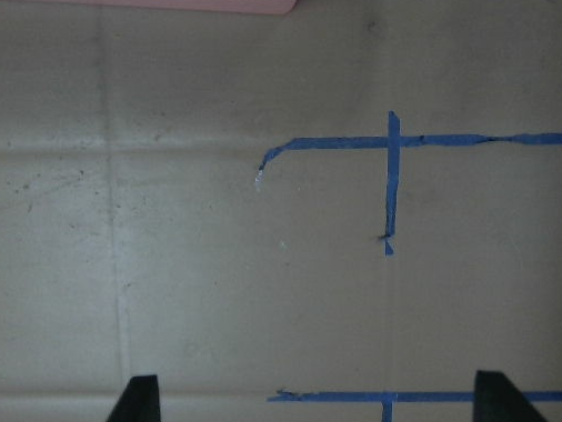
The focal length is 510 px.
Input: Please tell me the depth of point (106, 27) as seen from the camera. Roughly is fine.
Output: 44 centimetres
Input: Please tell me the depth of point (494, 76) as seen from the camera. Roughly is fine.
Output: 44 centimetres
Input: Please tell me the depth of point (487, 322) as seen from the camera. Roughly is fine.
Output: 48 centimetres
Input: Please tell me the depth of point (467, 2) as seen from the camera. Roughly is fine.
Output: 43 centimetres
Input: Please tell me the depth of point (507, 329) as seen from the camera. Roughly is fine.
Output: 48 centimetres
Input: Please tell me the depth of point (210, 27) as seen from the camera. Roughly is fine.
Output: 44 centimetres
